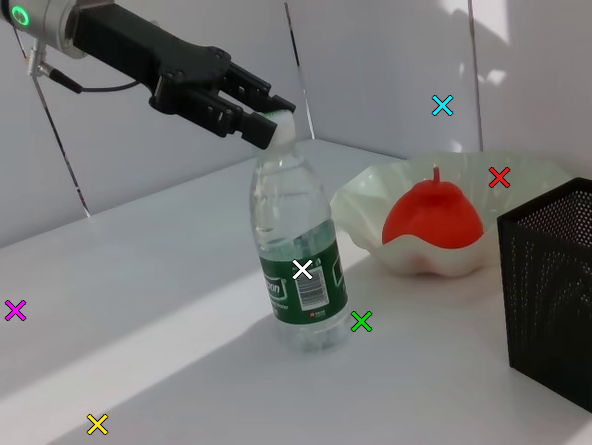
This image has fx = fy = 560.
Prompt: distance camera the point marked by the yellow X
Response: About 405 mm

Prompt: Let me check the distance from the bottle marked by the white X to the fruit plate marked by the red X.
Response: About 289 mm

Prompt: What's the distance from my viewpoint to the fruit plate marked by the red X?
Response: About 582 mm

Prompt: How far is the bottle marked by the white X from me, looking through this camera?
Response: About 392 mm

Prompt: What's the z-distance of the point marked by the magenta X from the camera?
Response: About 608 mm

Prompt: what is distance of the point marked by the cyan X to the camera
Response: About 694 mm

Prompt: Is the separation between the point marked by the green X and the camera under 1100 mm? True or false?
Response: True

